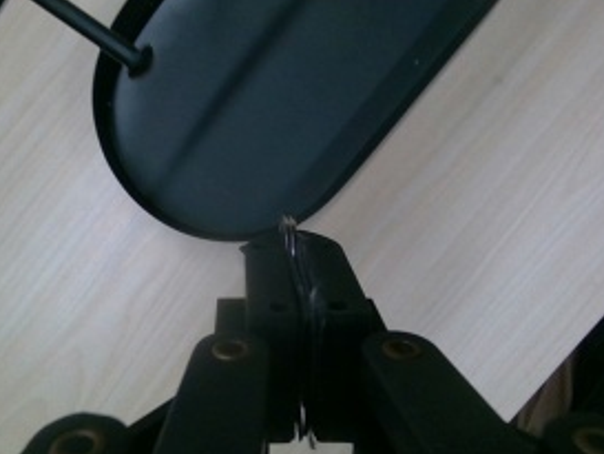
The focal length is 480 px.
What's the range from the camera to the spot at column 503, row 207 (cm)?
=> 31.2
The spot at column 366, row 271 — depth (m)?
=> 0.306
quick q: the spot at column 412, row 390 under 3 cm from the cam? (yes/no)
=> no
